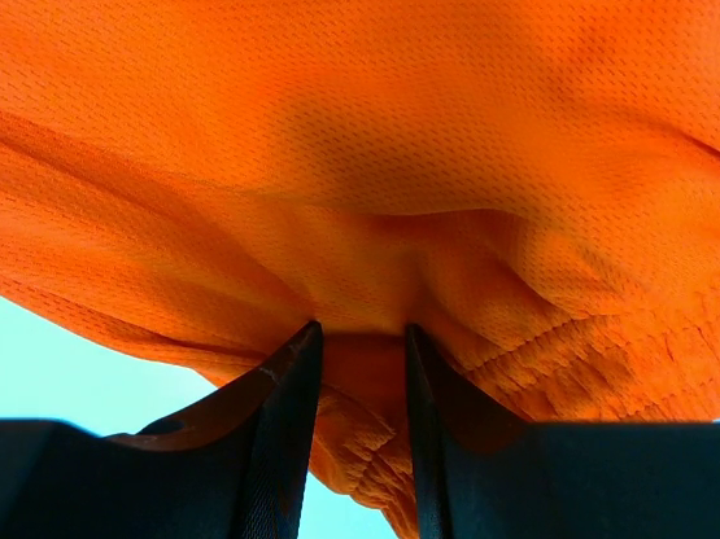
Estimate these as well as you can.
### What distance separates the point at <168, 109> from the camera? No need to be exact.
4 in

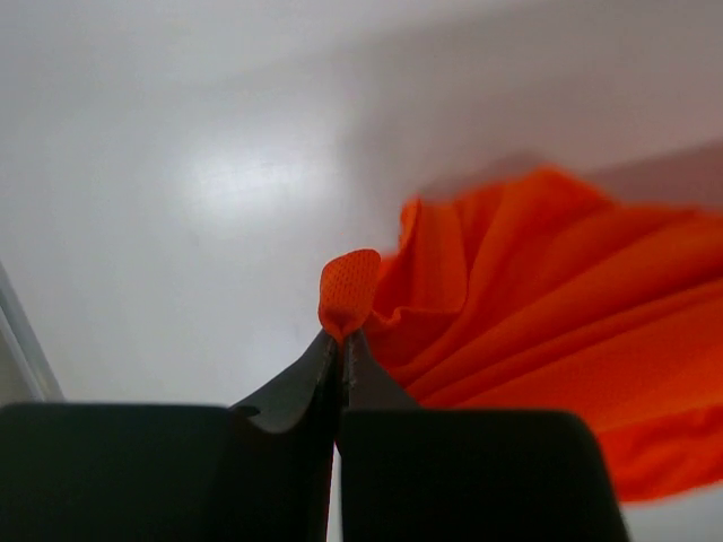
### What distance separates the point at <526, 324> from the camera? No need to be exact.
11 in

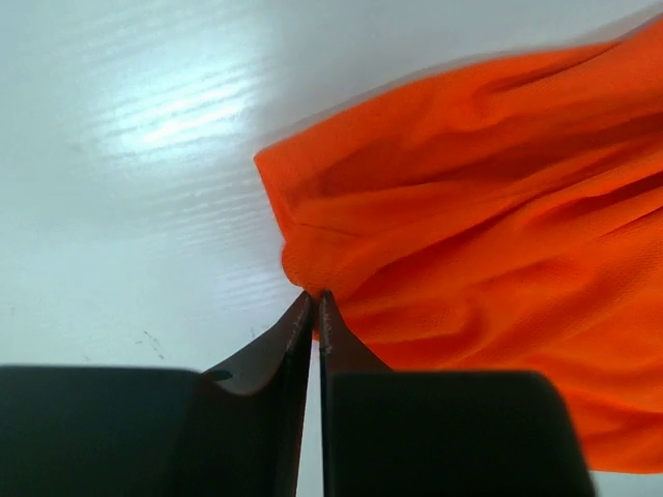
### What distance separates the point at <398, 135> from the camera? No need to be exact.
7 in

